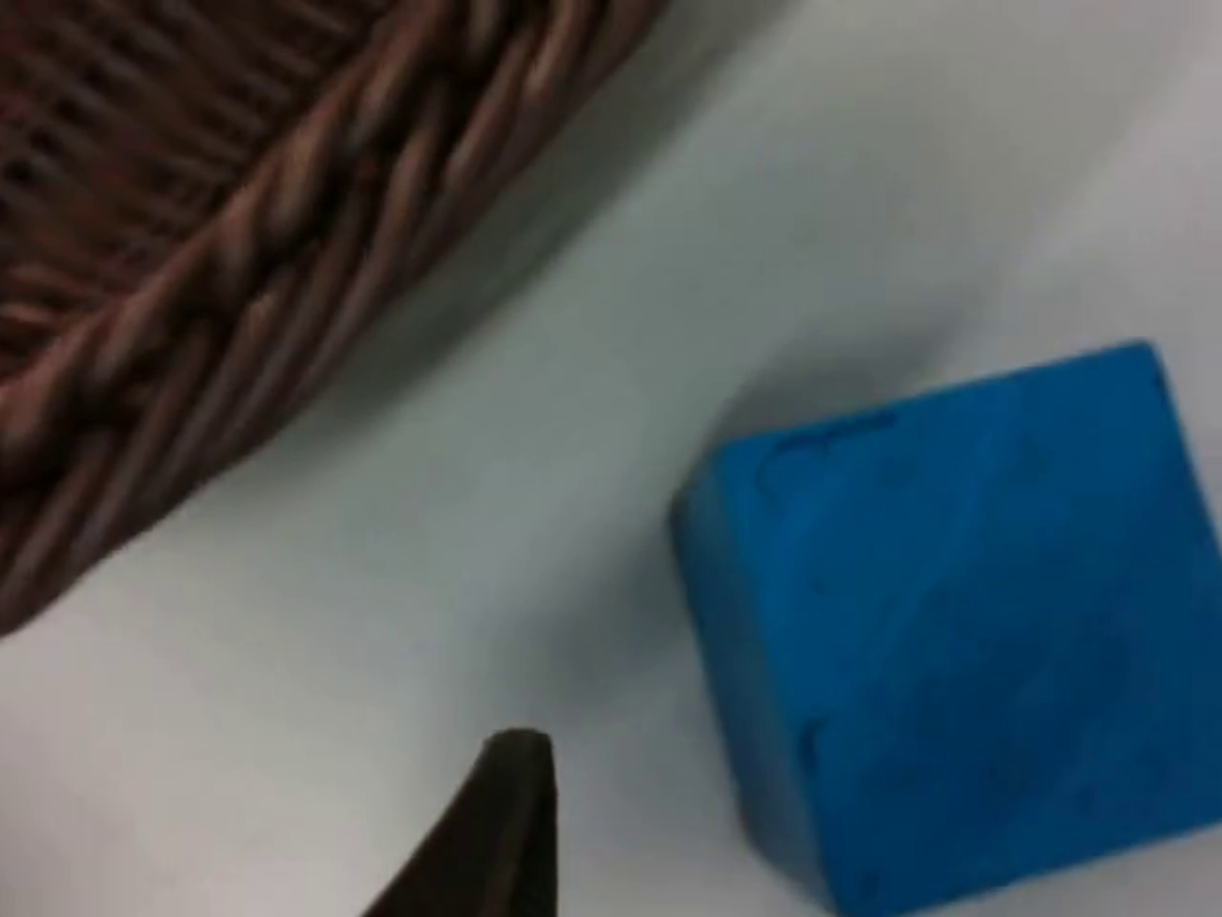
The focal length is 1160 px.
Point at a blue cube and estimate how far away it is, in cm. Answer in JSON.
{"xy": [974, 612], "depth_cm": 11.8}
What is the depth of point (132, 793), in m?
0.156
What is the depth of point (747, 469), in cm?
12.1
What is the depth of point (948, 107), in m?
0.181
